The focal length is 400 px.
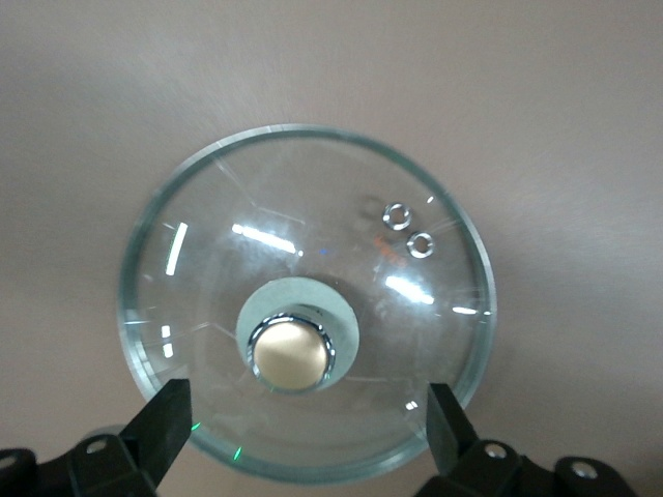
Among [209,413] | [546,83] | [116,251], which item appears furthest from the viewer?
[209,413]

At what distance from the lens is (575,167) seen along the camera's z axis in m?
0.239

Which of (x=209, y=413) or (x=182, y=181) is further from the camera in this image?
(x=209, y=413)

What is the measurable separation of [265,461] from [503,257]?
8.45 inches

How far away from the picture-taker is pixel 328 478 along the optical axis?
28.1 cm

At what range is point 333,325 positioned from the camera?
0.696ft

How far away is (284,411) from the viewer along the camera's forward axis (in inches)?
10.86

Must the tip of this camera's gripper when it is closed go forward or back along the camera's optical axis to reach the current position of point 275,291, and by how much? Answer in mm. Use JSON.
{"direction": "forward", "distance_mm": 53}

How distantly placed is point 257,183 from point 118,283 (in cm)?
11.4

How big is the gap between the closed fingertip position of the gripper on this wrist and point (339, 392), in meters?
0.113

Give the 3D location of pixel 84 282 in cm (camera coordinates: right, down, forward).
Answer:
(-16.4, 1.9, 26.1)

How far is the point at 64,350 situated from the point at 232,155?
0.583 feet

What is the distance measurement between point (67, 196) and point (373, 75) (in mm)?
203

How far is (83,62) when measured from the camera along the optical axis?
23.4 centimetres

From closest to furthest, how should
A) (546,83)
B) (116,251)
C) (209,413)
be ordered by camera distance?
(546,83)
(116,251)
(209,413)

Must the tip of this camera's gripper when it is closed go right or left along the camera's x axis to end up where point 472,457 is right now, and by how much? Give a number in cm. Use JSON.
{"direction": "right", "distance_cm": 4.6}

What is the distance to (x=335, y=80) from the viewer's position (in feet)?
0.763

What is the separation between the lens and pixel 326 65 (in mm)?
231

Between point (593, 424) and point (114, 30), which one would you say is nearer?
point (114, 30)

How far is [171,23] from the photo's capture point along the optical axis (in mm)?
229

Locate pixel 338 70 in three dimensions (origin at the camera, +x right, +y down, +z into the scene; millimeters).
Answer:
(2, -105, 232)

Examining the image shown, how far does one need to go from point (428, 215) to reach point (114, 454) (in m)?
0.199

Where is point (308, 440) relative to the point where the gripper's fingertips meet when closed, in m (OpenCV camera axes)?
(-0.008, 0.069, 0.115)

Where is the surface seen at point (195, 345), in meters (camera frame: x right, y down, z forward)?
(-0.093, 0.062, 0.268)

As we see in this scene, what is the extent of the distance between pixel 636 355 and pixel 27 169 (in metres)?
0.407

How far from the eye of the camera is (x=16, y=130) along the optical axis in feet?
0.797

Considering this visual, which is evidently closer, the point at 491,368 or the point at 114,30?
the point at 114,30
